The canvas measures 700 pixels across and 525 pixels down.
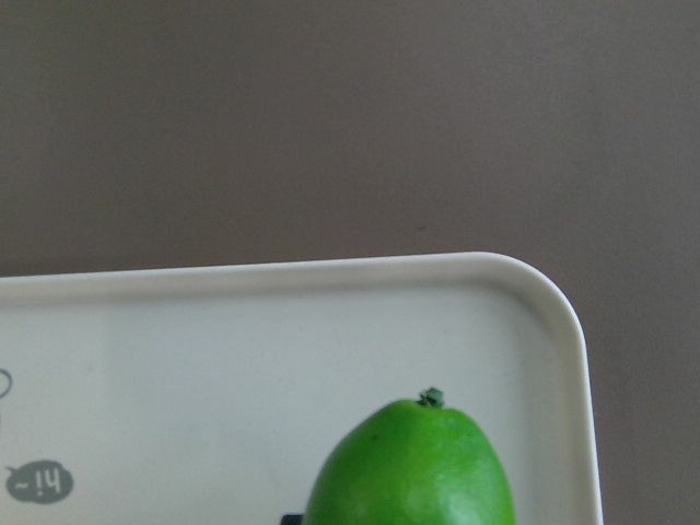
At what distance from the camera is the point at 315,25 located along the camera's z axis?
210 millimetres

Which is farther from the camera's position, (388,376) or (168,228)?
(168,228)

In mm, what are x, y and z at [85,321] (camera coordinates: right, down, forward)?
(-106, 24, 202)

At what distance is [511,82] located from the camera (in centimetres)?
19.6

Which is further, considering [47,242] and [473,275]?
[47,242]

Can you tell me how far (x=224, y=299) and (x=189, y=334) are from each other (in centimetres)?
1.9

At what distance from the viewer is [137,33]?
219 millimetres

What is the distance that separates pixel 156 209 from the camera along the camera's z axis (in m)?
0.207

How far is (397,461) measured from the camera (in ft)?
0.376

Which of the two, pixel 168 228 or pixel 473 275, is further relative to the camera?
pixel 168 228

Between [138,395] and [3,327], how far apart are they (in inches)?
2.58

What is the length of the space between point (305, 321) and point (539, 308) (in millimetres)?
85

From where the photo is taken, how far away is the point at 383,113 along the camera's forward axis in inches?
7.91

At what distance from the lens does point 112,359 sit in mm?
199

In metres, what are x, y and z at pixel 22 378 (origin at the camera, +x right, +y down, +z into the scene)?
(-0.132, 0.047, 0.202)

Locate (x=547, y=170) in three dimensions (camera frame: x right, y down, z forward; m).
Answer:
(0.074, -0.034, 0.191)

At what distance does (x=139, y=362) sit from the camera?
0.197 meters

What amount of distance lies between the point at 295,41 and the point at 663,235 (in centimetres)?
16.1

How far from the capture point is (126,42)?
0.219 m

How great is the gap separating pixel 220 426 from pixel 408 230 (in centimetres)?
10.2

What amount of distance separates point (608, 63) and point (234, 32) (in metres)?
0.151
